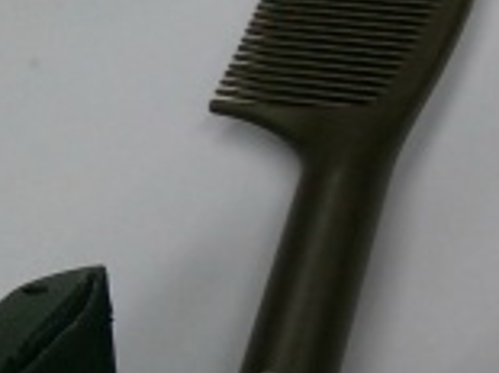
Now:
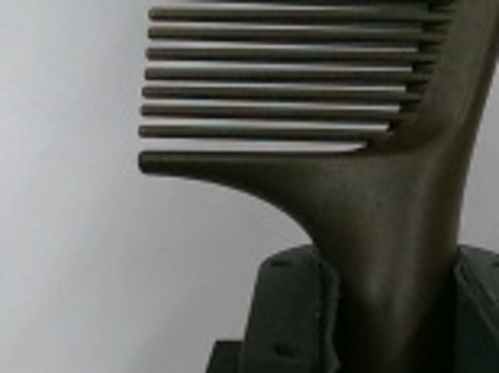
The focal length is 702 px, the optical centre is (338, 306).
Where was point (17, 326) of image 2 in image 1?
[33, 145]
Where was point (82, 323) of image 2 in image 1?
[93, 152]
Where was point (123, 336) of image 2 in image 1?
[127, 169]
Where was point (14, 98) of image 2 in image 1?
out of view
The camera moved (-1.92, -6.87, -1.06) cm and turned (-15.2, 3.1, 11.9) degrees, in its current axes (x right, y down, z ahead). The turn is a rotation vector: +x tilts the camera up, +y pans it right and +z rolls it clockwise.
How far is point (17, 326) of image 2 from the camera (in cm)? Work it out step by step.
Same point in image 1: (33, 145)
Lens distortion: small
Without the rotation = (33, 145) rotated by (15.2, -3.1, -11.9) degrees = (-95, 7)
Shift in y = 7 - 326 = -319 px
Pixels from centre = 7 - 306 = -299 px
Depth = (focal length × move down - pixels from centre × move ahead) / shift = (702 × (-6.87) - (-299) × (-1.06)) / (-319) = (-4822.74 - 316.94) / (-319) = -5139.68 / (-319) = 16.1 cm
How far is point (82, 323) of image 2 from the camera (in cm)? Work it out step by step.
Same point in image 1: (93, 152)
Lens distortion: small
Without the rotation = (93, 152) rotated by (15.2, -3.1, -11.9) degrees = (-26, 2)
Shift in y = 2 - 323 = -321 px
Pixels from centre = 2 - 306 = -304 px
Depth = (focal length × move down - pixels from centre × move ahead) / shift = (702 × (-6.87) - (-304) × (-1.06)) / (-321) = (-4822.74 - 322.24) / (-321) = -5144.98 / (-321) = 16.0 cm
